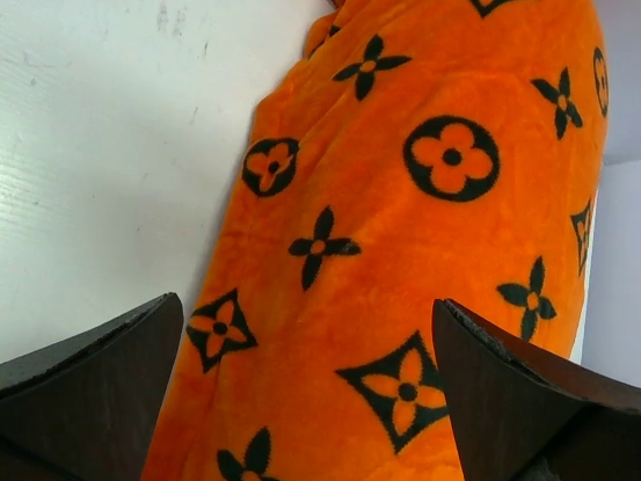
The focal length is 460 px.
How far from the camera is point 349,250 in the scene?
0.899ft

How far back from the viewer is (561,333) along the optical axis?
0.31m

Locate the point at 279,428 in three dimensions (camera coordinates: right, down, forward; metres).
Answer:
(-0.024, 0.109, 0.258)

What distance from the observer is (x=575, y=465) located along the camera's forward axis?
6.4 cm

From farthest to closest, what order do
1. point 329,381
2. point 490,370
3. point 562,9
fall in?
point 562,9 → point 329,381 → point 490,370

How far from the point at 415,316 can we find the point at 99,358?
196 millimetres

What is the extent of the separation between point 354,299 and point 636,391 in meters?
0.20

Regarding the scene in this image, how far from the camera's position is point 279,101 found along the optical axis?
36.7 cm

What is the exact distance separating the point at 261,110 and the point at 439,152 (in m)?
0.16

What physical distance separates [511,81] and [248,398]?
269 mm

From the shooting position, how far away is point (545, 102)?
308mm

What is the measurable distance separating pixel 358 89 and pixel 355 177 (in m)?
0.07

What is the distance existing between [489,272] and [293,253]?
4.85 inches

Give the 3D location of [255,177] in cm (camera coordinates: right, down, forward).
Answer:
(-4.9, -4.8, 34.3)

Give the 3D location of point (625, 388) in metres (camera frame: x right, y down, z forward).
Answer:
(0.052, 0.025, 0.075)

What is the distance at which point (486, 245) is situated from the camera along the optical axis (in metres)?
0.27

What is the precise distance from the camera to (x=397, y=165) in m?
0.28

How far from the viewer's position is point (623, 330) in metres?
0.80

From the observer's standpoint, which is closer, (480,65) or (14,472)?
(14,472)

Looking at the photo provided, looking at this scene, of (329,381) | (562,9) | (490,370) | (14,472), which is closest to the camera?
(14,472)

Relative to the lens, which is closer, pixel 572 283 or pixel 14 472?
pixel 14 472

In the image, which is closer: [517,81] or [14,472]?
[14,472]

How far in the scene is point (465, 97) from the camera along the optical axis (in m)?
0.29
